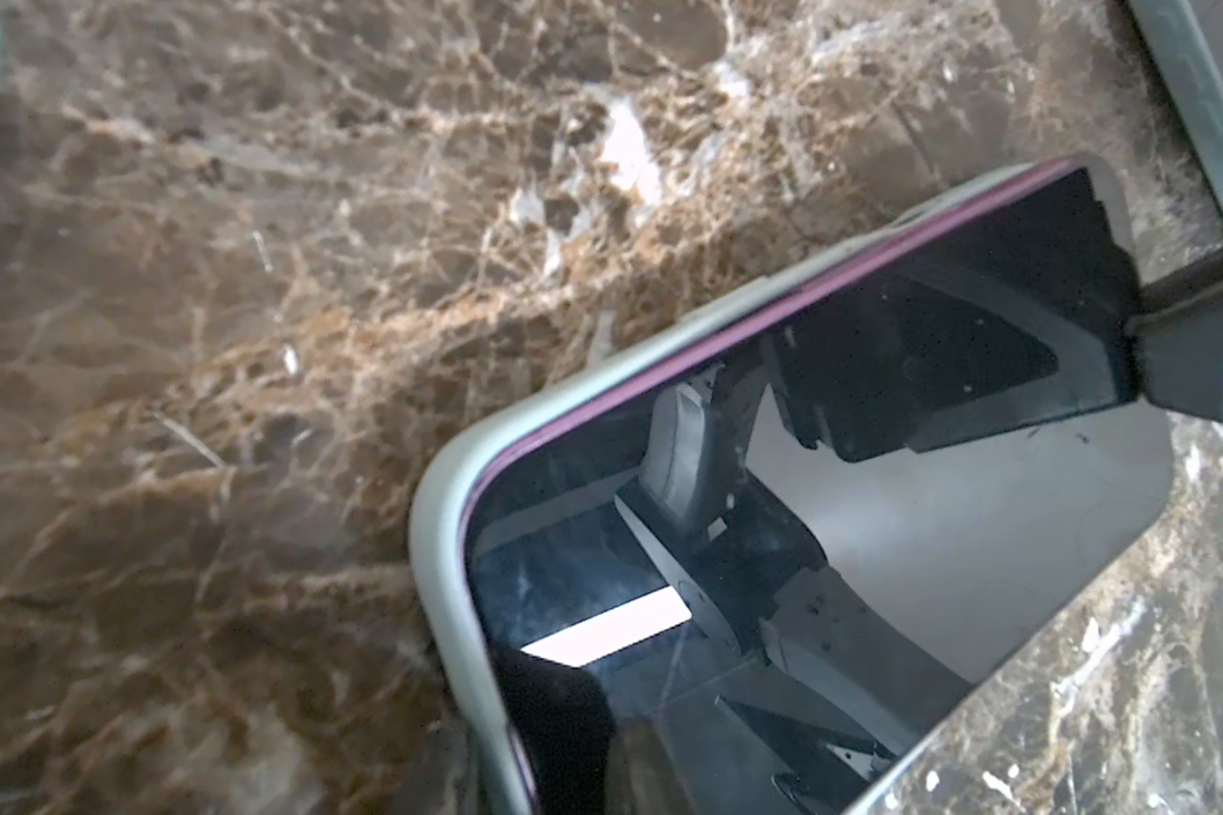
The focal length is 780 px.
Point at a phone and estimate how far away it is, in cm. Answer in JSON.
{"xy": [749, 541], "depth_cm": 10.7}
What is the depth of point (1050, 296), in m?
0.142
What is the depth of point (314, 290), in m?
0.094
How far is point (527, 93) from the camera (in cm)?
10.9
